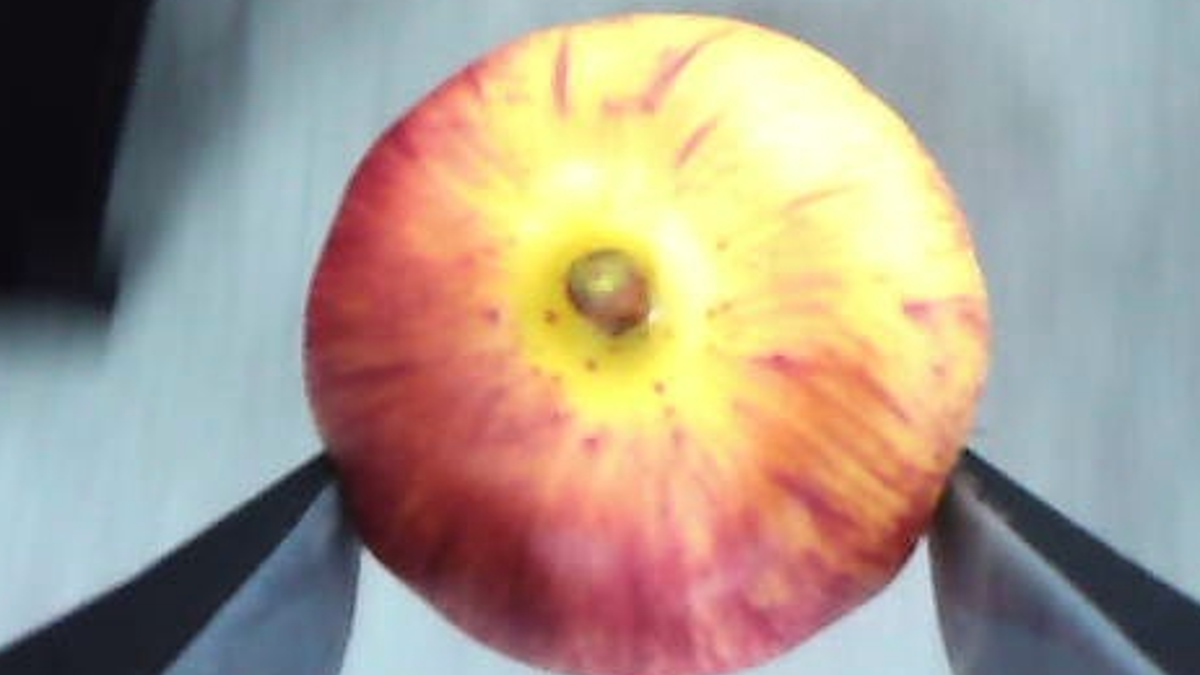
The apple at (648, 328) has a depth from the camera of 10.3 cm.
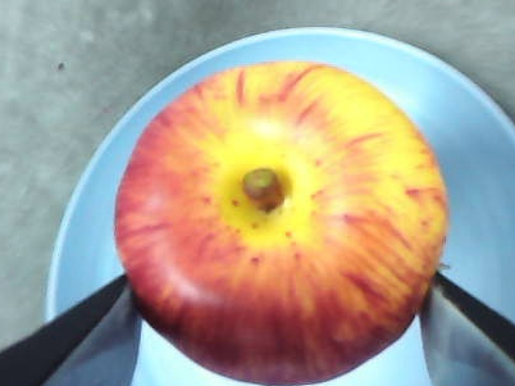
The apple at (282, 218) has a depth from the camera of 10.5 cm.
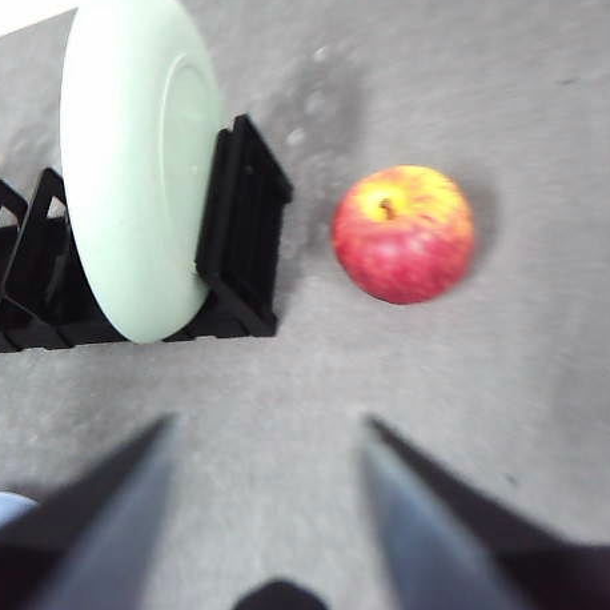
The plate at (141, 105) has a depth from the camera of 26.2 cm.
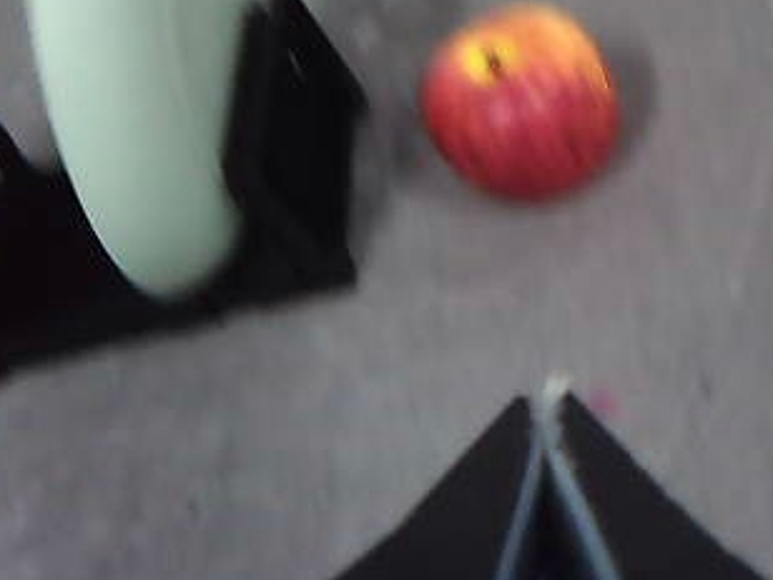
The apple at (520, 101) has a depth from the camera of 41.2 cm.
